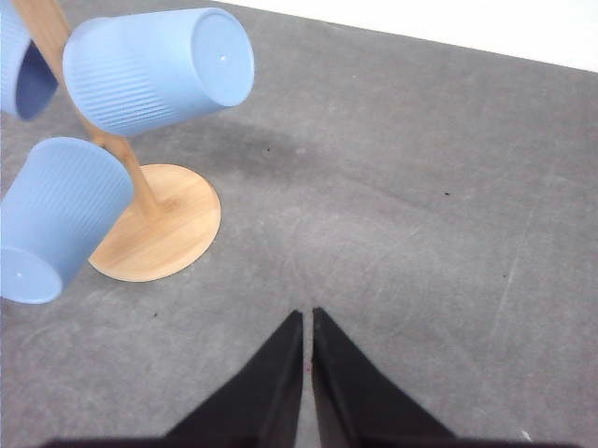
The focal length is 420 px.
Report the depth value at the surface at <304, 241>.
0.466 m
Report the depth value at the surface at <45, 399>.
0.373 m
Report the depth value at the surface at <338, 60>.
0.640 m
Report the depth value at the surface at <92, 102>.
0.282 m
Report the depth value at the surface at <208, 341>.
0.405 m
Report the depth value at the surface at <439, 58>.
0.646 m
